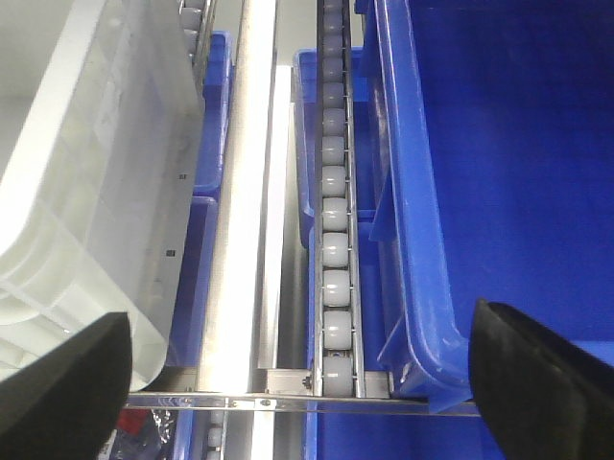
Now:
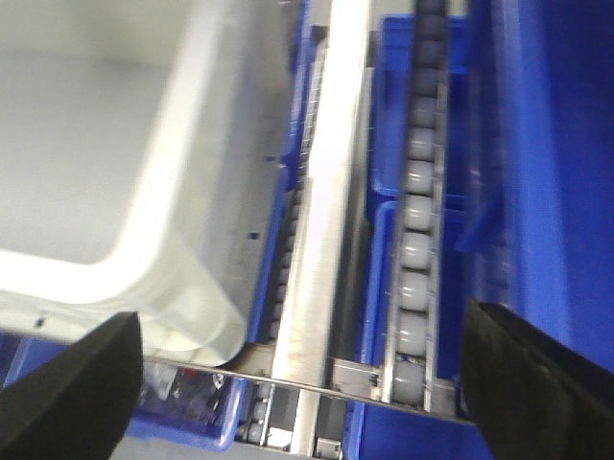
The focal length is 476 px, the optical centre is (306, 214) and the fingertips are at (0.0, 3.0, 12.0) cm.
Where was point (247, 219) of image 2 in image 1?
[161, 237]
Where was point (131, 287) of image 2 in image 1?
[0, 264]
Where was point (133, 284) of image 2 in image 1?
[2, 260]
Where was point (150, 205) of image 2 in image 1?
[20, 185]
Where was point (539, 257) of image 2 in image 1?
[416, 218]
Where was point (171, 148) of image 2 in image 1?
[43, 130]
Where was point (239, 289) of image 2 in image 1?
[158, 310]
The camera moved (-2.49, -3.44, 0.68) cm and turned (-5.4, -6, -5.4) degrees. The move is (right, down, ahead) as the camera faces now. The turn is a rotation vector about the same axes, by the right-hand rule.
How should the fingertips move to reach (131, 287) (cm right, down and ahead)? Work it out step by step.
In image 1: (0, 264)
Lens distortion: small
Corrected for the turn = (0, 264) rotated by (5.4, 6, 5.4) degrees = (66, 192)
Parallax in y = 192 − 287 = -95 px
Pixels from centre = 192 − 214 = -22 px
Depth = (focal length × move down − pixels from centre × move ahead) / parallax = (476 × (-3.44) − (-22) × 0.68) / (-95) = (-1637.44 − (-14.96)) / (-95) = -1622.48 / (-95) = 17.1 cm
Right of the camera = (x − centre x) × depth / focal length = (131 − 306) × 17.1 / 476 = -6.3 cm
Down from the camera = (y − centre y) × depth / focal length = (287 − 214) × 17.1 / 476 = 2.6 cm
From the fingertips = (right, down, depth) − fingertips = (-6.3, 2.6, 17.1) − (0.0, 3.0, 12.0) = (-6.3, -0.4, 5.1) cm
Between the fingers? no
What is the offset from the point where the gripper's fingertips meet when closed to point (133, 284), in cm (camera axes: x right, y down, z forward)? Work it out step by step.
In image 1: (2, 260)
Lens distortion: small
Corrected for the turn = (2, 260) rotated by (5.4, 6, 5.4) degrees = (68, 189)
Parallax in y = 189 − 284 = -95 px
Pixels from centre = 189 − 214 = -25 px
Depth = (focal length × move down − pixels from centre × move ahead) / parallax = (476 × (-3.44) − (-25) × 0.68) / (-95) = (-1637.44 − (-17)) / (-95) = -1620.44 / (-95) = 17.1 cm
Right of the camera = (x − centre x) × depth / focal length = (133 − 306) × 17.1 / 476 = -6.2 cm
Down from the camera = (y − centre y) × depth / focal length = (284 − 214) × 17.1 / 476 = 2.5 cm
From the fingertips = (right, down, depth) − fingertips = (-6.2, 2.5, 17.1) − (0.0, 3.0, 12.0) = (-6.2, -0.5, 5.1) cm
Between the fingers? no
